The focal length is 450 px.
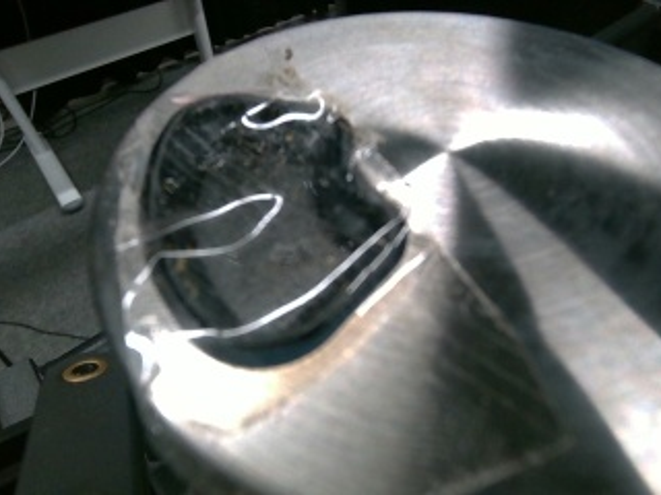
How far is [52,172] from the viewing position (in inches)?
62.41

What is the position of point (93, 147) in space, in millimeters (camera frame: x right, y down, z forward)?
(-923, -392, 1751)

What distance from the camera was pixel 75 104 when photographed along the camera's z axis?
6.214 ft

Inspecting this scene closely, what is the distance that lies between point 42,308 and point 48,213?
0.40m

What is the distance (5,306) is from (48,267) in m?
0.16

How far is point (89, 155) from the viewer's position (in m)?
1.72

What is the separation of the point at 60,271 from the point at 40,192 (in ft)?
1.32

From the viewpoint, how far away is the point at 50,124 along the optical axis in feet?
5.94

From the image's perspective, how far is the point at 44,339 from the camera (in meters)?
1.23

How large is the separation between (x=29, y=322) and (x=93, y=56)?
3.246ft

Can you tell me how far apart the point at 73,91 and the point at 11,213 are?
2.081 ft

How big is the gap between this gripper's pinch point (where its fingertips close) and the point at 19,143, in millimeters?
2086

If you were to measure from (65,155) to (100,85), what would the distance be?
40.7 centimetres

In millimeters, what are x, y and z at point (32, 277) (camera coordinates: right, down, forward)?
(-906, 91, 1361)

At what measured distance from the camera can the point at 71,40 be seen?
61.30 inches

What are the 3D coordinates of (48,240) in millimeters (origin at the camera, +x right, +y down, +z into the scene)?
(-912, -24, 1451)

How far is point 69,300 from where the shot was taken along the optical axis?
1306mm

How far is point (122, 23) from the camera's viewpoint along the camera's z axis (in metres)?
1.63

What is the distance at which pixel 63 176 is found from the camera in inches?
62.10
